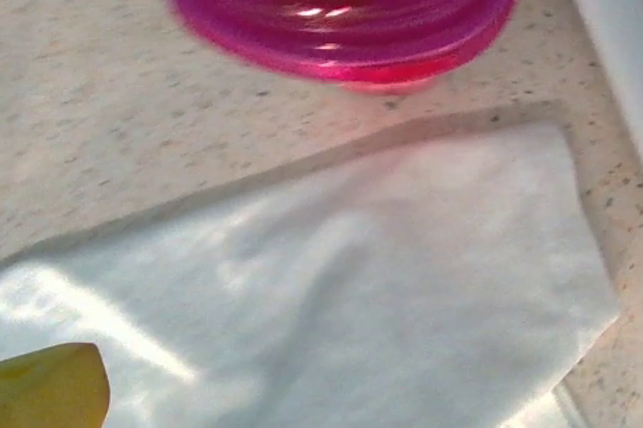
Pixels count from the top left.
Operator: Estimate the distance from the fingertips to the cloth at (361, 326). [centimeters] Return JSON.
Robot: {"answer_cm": 13.8}
